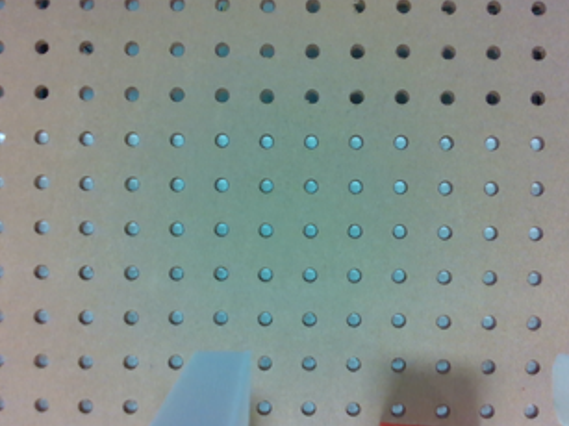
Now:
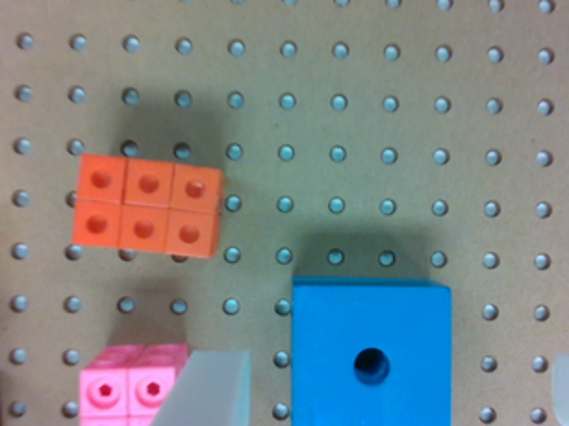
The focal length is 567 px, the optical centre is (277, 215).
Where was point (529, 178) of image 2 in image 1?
out of view
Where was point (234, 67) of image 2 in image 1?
[486, 339]
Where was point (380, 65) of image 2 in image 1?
out of view
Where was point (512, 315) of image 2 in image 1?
out of view
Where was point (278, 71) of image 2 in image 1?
[525, 342]
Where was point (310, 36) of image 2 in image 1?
[551, 312]
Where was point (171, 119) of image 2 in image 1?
[433, 384]
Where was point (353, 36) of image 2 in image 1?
out of view
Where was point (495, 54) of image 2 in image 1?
out of view
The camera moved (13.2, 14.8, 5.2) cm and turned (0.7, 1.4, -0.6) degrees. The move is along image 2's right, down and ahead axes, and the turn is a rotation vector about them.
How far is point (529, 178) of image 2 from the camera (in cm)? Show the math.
In image 1: out of view, so can't triangulate
Depth by eye ≈ 28.1 cm
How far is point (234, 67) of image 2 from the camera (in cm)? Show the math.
In image 1: (486, 339)
Lens distortion: small
Corrected for the turn = (486, 339) rotated by (-0.7, -1.4, 0.6) degrees = (470, 347)
Parallax in y = 347 − 67 = 280 px
Pixels from centre = 347 − 215 = 132 px
Depth = (focal length × move down − pixels from centre × move ahead) ÷ parallax = (567 × 14.8 − 132 × 5.2) ÷ 280 = (8391.6 − 686.4) ÷ 280 = 7705.2 ÷ 280 = 27.5 cm
